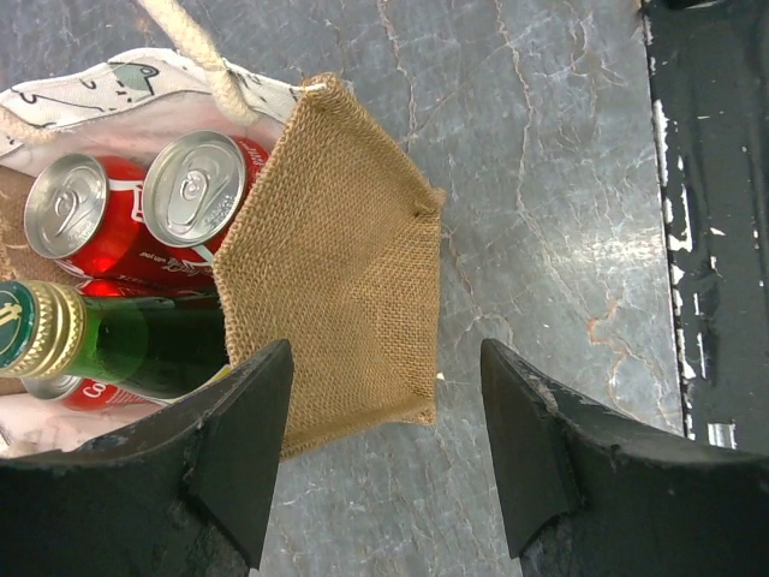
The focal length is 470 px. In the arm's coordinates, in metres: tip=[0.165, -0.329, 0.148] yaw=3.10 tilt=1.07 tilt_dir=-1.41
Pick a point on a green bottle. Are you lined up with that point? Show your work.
Green bottle: at (156, 348)
Spot straight below the gripper: (467, 353)
Offset right in the picture ≈ -0.079 m
Offset up in the picture ≈ 0.002 m
Picture right, in the arm's axes = (cos(yaw), sin(yaw)) = (cos(3.10), sin(3.10)) = (-0.999, 0.042)
Picture up, in the arm's axes = (-sin(yaw), cos(yaw)) = (-0.042, -0.999)
Move = offset right × picture right + offset up × picture up = -0.079 × (-0.999, 0.042) + 0.002 × (-0.042, -0.999) = (0.079, -0.005) m
Goal = tip + move = (0.165, -0.329) + (0.079, -0.005) = (0.244, -0.334) m
Distance to move = √(0.079² + (-0.005)²) = 0.079 m
Lined up (within 0.02 m)? 0.079 ≥ 0.02, so no
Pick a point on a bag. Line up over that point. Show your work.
Bag: at (327, 259)
Spot straight below the gripper: (467, 353)
Offset right in the picture ≈ -0.031 m
Offset up in the picture ≈ 0.036 m
Picture right, in the arm's axes = (cos(yaw), sin(yaw)) = (cos(3.10), sin(3.10)) = (-0.999, 0.042)
Picture up, in the arm's axes = (-sin(yaw), cos(yaw)) = (-0.042, -0.999)
Move = offset right × picture right + offset up × picture up = -0.031 × (-0.999, 0.042) + 0.036 × (-0.042, -0.999) = (0.029, -0.037) m
Goal = tip + move = (0.165, -0.329) + (0.029, -0.037) = (0.194, -0.366) m
Distance to move = √(0.029² + (-0.037)²) = 0.047 m
Already lined up (within 0.02 m)? 0.047 ≥ 0.02, so no
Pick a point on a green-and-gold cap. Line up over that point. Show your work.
Green-and-gold cap: at (41, 313)
Spot straight below the gripper: (467, 353)
Offset right in the picture ≈ -0.076 m
Offset up in the picture ≈ 0.010 m
Picture right, in the arm's axes = (cos(yaw), sin(yaw)) = (cos(3.10), sin(3.10)) = (-0.999, 0.042)
Picture up, in the arm's axes = (-sin(yaw), cos(yaw)) = (-0.042, -0.999)
Move = offset right × picture right + offset up × picture up = -0.076 × (-0.999, 0.042) + 0.010 × (-0.042, -0.999) = (0.076, -0.013) m
Goal = tip + move = (0.165, -0.329) + (0.076, -0.013) = (0.241, -0.342) m
Distance to move = √(0.076² + (-0.013)²) = 0.077 m
Already lined up (within 0.02 m)? 0.077 ≥ 0.02, so no
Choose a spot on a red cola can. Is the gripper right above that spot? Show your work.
Red cola can: at (84, 221)
Spot straight below the gripper: (467, 353)
Offset right in the picture ≈ -0.154 m
Offset up in the picture ≈ 0.063 m
Picture right, in the arm's axes = (cos(yaw), sin(yaw)) = (cos(3.10), sin(3.10)) = (-0.999, 0.042)
Picture up, in the arm's axes = (-sin(yaw), cos(yaw)) = (-0.042, -0.999)
Move = offset right × picture right + offset up × picture up = -0.154 × (-0.999, 0.042) + 0.063 × (-0.042, -0.999) = (0.151, -0.069) m
Goal = tip + move = (0.165, -0.329) + (0.151, -0.069) = (0.316, -0.398) m
Distance to move = √(0.151² + (-0.069)²) = 0.166 m
Lined up (within 0.02 m)? 0.166 ≥ 0.02, so no
